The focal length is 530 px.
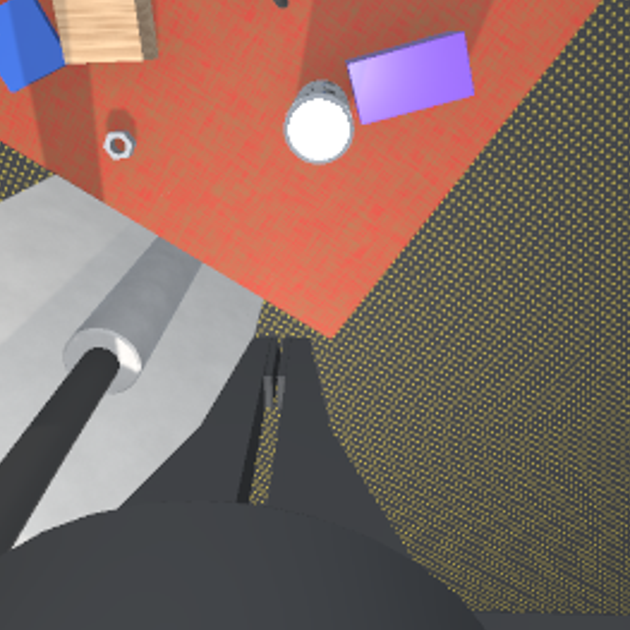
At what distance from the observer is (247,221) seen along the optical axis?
55.4 centimetres

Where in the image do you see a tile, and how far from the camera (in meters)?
(20, 41), 0.462 meters

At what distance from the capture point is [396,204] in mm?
540

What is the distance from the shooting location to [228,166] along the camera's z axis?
0.525m

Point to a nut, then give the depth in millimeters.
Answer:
(113, 149), 511 millimeters

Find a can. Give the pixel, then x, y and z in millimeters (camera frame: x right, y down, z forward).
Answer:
(319, 123), at (4, -145, 374)

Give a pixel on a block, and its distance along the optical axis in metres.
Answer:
[410,77], 0.413 metres

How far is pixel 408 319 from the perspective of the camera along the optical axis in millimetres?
1450

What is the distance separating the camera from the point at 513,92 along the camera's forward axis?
18.89 inches

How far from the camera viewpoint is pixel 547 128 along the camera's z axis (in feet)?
3.880

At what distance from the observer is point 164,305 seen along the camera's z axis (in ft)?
2.335
